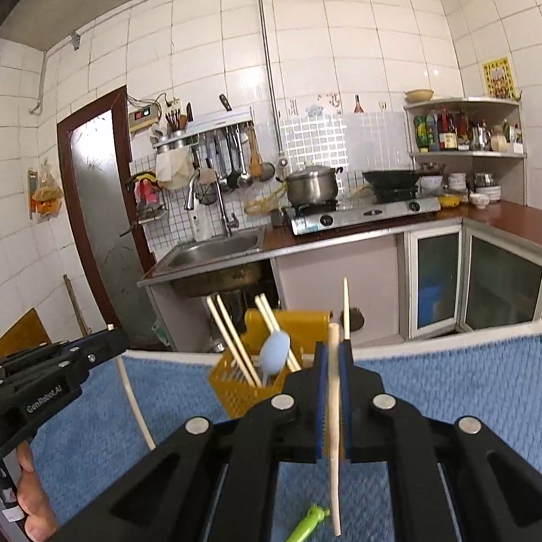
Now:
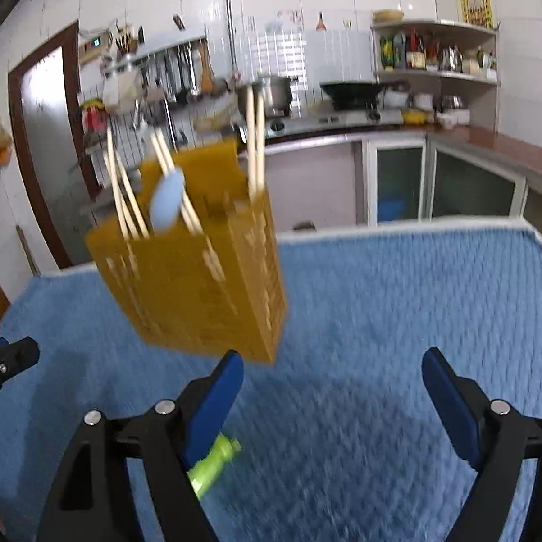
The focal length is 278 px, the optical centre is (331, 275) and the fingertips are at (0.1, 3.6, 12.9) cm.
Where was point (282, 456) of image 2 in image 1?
[357, 518]
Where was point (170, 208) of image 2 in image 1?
[279, 359]
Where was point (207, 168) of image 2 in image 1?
[305, 329]
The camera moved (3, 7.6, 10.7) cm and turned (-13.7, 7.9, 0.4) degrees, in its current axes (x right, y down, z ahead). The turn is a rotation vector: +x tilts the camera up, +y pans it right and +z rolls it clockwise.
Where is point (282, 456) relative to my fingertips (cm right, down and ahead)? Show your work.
In image 1: (357, 518)
Lens distortion: too large to triangulate
Estimated depth ≈ 16.0 cm
Right of the camera ≈ -3.4 cm
Down from the camera ≈ 12.5 cm
From the fingertips = (right, down, depth) - fingertips = (-3.4, 12.5, 16.0) - (0.1, 3.6, 12.9) = (-3.5, 8.9, 3.1) cm
Between the fingers? no
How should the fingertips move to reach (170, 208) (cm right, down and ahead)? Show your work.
In image 1: (279, 359)
Lens distortion: too large to triangulate
Estimated depth ≈ 19.1 cm
Right of the camera ≈ -12.8 cm
Down from the camera ≈ -5.3 cm
From the fingertips = (right, down, depth) - fingertips = (-12.8, -5.3, 19.1) - (0.1, 3.6, 12.9) = (-12.9, -8.9, 6.2) cm
Between the fingers? no
